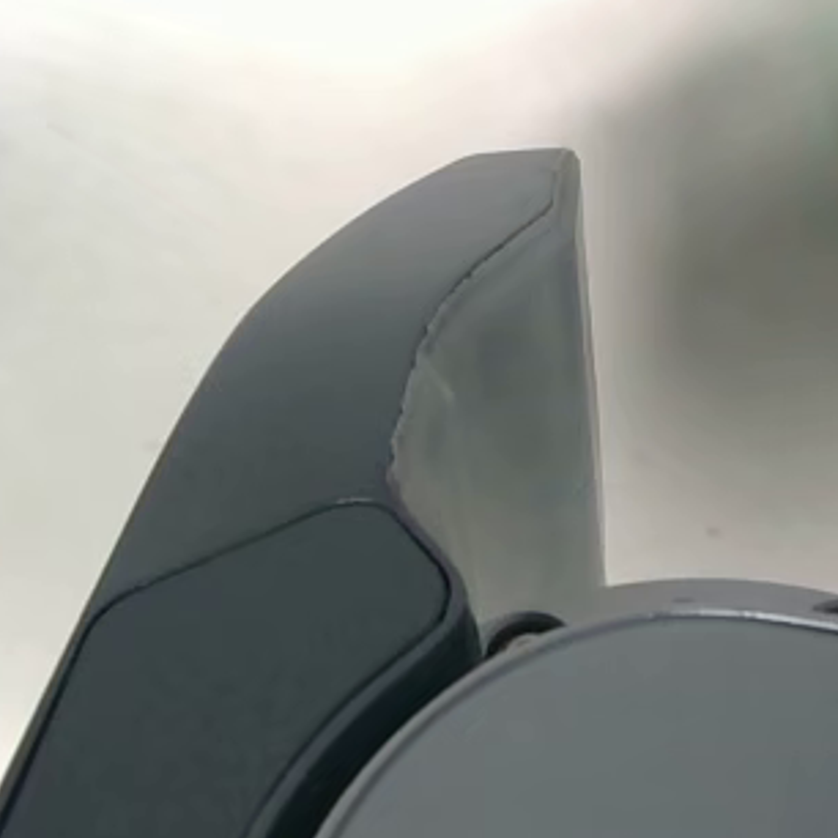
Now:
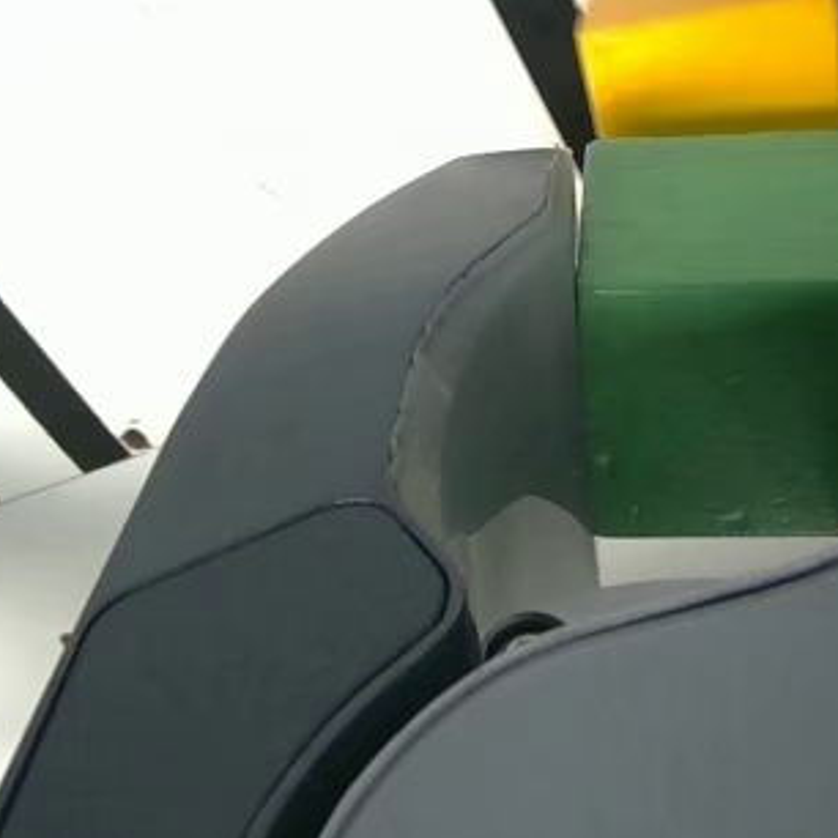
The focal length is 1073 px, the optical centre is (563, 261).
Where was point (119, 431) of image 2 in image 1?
out of view
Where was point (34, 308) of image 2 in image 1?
out of view
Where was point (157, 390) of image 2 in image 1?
out of view
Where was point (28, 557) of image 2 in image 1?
out of view
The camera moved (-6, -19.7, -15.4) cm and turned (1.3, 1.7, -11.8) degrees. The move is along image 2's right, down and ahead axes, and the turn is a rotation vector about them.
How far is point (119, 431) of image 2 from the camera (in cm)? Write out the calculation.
Same point in image 1: out of view, so can't triangulate
Depth by eye ≈ 32.5 cm
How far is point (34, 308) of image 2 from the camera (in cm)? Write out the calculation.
Same point in image 1: out of view, so can't triangulate
Depth by eye ≈ 30.6 cm
